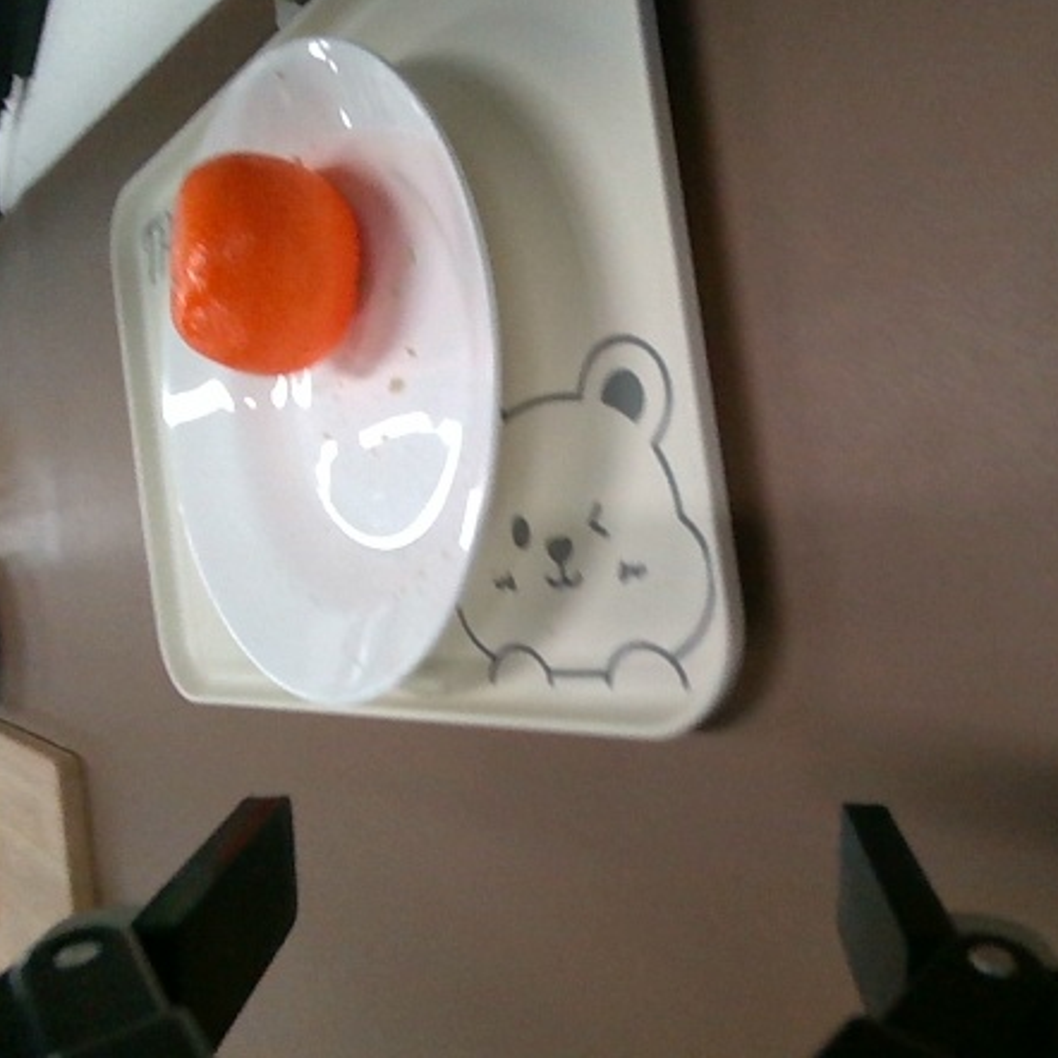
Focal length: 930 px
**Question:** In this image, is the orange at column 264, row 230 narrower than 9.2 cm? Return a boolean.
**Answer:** True

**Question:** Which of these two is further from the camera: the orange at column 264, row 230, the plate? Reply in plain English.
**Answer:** the plate

